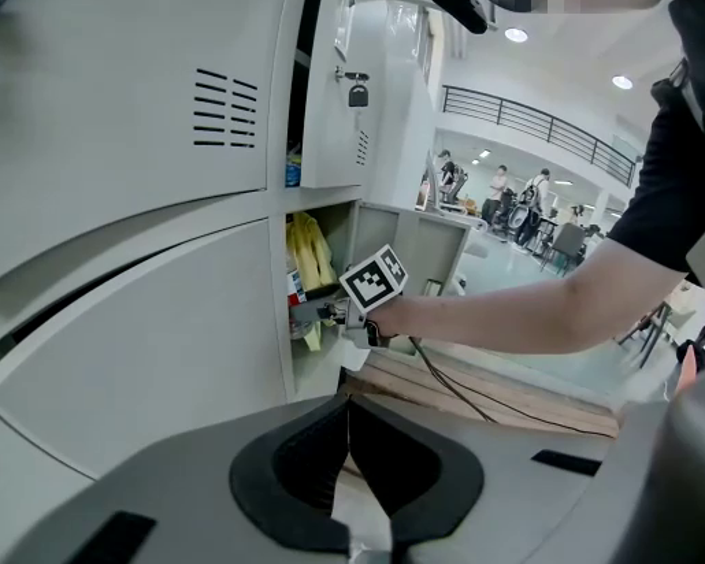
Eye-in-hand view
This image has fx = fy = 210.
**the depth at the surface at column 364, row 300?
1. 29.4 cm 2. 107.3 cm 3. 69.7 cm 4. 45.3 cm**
1

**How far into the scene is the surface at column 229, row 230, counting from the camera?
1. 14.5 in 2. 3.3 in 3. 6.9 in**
3

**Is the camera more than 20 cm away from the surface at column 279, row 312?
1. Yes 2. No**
1

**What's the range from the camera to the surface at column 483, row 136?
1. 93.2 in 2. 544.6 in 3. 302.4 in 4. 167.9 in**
4

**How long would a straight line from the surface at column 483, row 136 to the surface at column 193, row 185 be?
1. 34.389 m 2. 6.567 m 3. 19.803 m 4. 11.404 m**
2

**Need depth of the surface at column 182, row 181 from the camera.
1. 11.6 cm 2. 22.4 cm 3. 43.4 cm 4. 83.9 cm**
1

